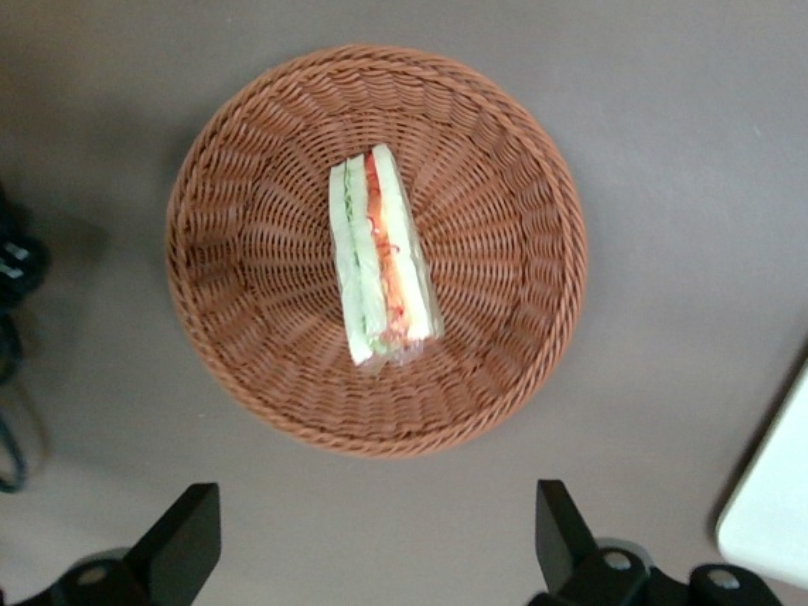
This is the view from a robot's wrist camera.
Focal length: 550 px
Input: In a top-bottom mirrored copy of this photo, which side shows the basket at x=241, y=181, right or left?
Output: Left
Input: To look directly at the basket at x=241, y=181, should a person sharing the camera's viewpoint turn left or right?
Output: Left
